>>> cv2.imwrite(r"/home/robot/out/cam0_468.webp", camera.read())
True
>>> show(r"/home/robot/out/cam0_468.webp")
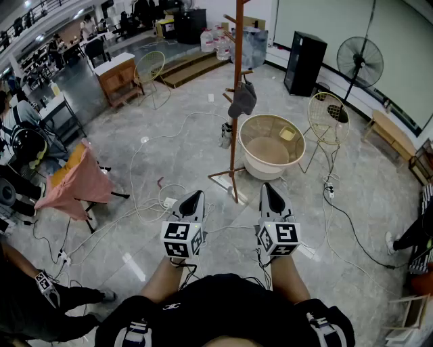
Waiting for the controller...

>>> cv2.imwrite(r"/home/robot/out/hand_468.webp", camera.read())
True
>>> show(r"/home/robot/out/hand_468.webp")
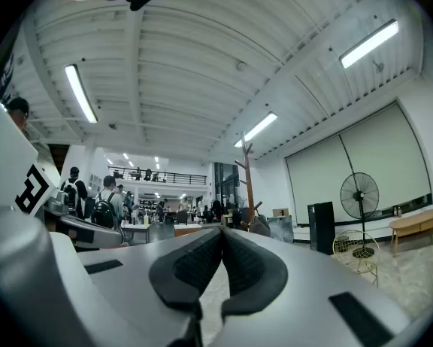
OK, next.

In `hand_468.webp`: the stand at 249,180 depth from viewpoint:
0.80 metres.
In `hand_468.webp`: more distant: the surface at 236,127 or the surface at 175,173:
The surface at 175,173.
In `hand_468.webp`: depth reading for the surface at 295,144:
3.15 metres.
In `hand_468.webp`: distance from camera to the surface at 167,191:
5.83 metres.
